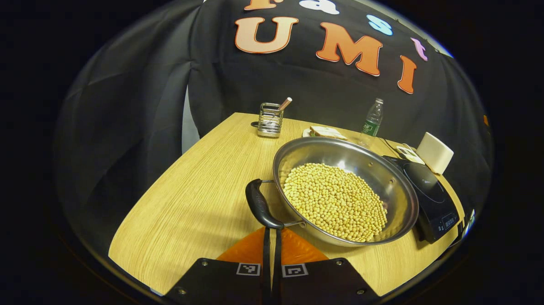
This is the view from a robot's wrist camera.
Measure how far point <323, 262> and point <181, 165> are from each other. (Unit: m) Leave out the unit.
0.332
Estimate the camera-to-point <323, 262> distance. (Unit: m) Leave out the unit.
0.067
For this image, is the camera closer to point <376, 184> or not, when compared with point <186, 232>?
No.
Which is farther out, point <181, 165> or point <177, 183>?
point <181, 165>
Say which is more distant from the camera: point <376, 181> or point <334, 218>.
point <376, 181>
